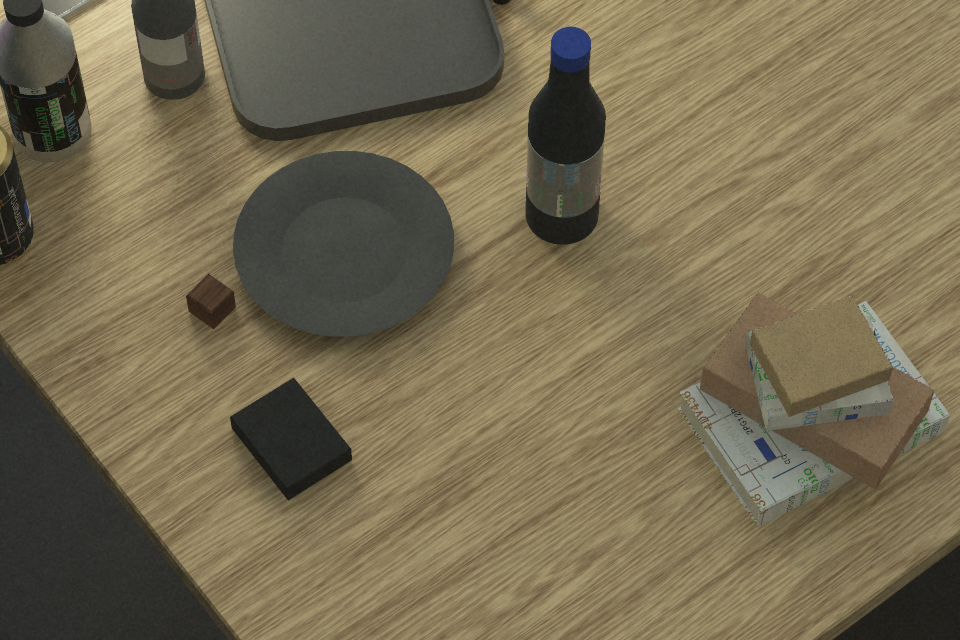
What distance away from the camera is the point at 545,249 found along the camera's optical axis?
2.152m

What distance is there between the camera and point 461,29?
2264 mm

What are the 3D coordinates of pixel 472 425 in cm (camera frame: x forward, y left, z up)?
(206.8, 0.6, -8.2)

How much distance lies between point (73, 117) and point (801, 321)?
2.035 feet

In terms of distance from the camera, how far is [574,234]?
2.144 meters

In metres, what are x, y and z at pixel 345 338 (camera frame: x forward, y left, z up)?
(2.108, 0.107, -0.015)

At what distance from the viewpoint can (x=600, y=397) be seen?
6.827 feet

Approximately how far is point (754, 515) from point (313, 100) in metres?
0.523

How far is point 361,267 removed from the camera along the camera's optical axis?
2138 mm

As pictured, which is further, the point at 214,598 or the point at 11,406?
the point at 11,406

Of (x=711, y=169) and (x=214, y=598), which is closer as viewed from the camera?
(x=214, y=598)

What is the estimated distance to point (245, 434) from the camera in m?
2.040

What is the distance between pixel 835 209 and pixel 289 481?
1.674ft

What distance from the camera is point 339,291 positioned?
2.126 metres

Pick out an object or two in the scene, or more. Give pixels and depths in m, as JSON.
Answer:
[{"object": "box", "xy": [291, 438], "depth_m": 2.038}]

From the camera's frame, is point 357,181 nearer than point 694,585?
No

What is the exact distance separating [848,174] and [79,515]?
3.893 ft

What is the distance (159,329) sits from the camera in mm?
2112
